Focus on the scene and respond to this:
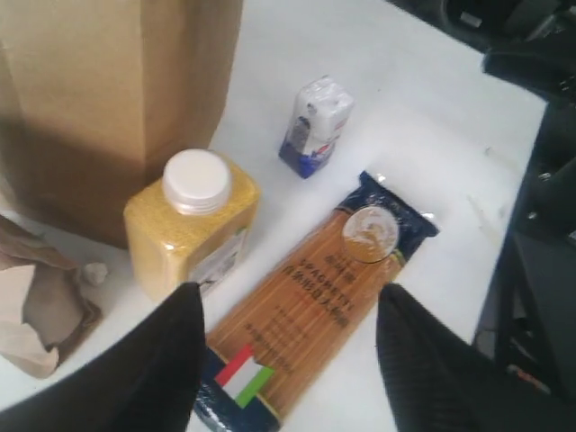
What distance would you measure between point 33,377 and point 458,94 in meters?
0.587

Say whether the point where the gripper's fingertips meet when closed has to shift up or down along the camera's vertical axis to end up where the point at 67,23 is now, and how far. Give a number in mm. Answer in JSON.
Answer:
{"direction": "up", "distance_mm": 111}

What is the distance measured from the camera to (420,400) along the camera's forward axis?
87 millimetres

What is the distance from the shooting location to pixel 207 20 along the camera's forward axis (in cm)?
29.5

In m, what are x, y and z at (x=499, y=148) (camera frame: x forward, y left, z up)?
(0.574, -0.273, 0.061)

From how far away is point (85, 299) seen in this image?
1.184ft

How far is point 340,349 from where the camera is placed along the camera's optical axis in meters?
0.378

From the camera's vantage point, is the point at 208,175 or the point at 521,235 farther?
the point at 521,235

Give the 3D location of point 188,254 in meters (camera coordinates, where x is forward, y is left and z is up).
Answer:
(0.272, 0.060, -0.036)

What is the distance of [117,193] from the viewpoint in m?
0.315

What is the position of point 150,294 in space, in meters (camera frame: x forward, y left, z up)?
(0.361, 0.111, -0.080)

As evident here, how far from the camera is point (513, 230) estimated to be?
19.87 inches

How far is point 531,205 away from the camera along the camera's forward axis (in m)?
0.522

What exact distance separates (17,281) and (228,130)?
308 mm

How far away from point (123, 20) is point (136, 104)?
2.00 inches

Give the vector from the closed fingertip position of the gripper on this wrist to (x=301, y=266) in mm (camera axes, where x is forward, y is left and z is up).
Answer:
(268, -11, -30)

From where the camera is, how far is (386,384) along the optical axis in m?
0.110

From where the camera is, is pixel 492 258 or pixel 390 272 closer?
pixel 390 272

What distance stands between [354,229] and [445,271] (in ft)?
0.369

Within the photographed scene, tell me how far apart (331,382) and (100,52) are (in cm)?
29.4

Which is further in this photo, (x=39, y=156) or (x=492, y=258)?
(x=492, y=258)

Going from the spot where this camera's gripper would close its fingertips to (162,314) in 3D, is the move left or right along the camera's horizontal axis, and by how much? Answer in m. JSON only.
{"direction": "left", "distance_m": 0.028}

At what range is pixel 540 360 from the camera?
45.9cm

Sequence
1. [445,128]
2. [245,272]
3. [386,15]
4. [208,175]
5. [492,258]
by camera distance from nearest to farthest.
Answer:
[208,175] → [245,272] → [492,258] → [445,128] → [386,15]

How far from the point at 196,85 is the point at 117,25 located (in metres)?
0.124

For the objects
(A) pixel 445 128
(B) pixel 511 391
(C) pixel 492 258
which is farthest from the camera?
(A) pixel 445 128

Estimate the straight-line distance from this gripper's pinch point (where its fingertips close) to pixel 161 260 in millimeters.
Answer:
182
